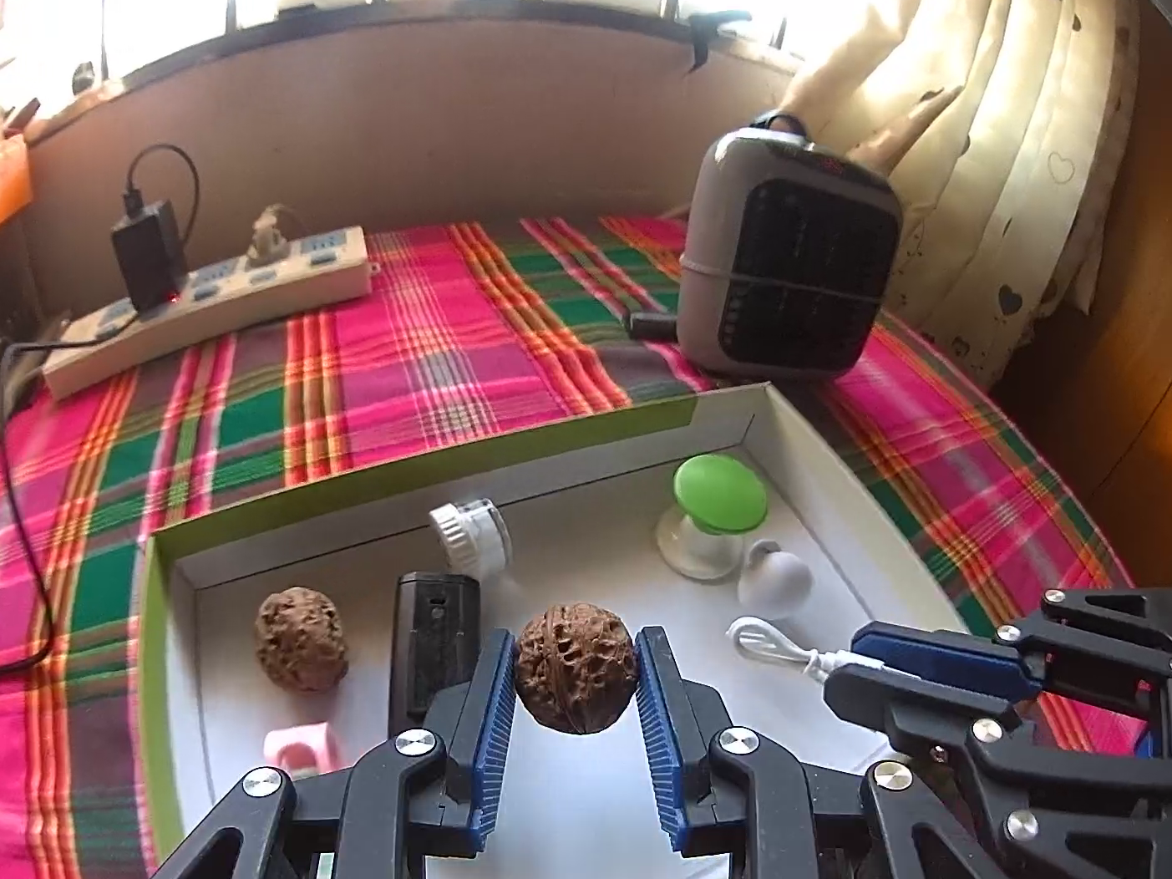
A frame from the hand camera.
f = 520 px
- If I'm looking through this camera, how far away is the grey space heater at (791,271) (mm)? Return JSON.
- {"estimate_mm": 211}
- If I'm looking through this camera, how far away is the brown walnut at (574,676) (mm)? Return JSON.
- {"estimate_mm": 105}
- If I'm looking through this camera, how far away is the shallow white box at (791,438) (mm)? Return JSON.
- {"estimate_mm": 194}
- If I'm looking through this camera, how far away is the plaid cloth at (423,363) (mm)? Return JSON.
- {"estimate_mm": 245}
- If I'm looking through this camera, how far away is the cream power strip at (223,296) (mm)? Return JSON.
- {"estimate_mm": 245}
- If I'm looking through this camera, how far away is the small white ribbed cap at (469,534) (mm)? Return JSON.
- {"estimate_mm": 147}
